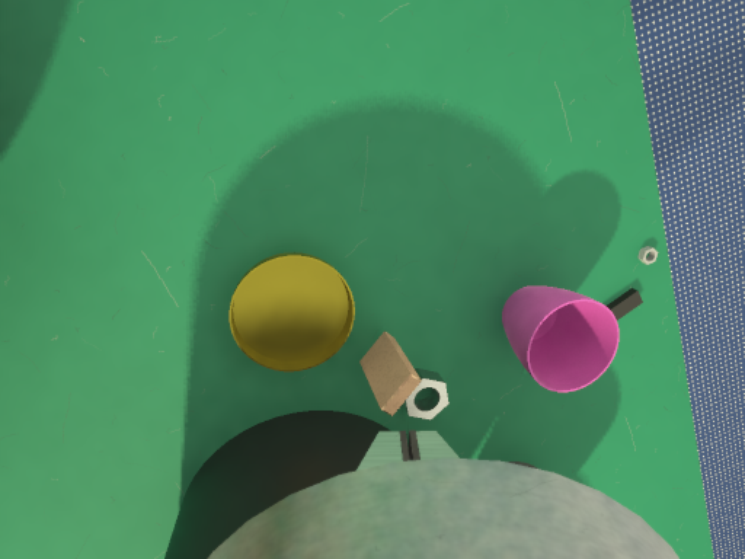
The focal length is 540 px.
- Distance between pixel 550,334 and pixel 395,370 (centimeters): 11.5 centimetres
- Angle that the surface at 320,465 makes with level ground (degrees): 84°
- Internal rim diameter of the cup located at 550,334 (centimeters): 5.2 centimetres
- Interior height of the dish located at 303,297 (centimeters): 0.9 centimetres
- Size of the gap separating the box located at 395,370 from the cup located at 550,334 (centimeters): 5.9 centimetres
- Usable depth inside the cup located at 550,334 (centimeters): 4.7 centimetres
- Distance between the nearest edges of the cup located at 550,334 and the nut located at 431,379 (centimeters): 4.4 centimetres
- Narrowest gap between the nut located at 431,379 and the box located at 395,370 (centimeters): 2.3 centimetres
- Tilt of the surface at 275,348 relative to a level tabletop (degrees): 0°
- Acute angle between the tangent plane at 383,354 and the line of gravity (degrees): 0°
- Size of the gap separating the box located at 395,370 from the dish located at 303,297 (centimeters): 2.0 centimetres
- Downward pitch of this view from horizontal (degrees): 67°
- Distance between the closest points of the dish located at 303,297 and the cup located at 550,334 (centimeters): 8.9 centimetres
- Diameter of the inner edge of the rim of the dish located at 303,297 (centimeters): 6.5 centimetres
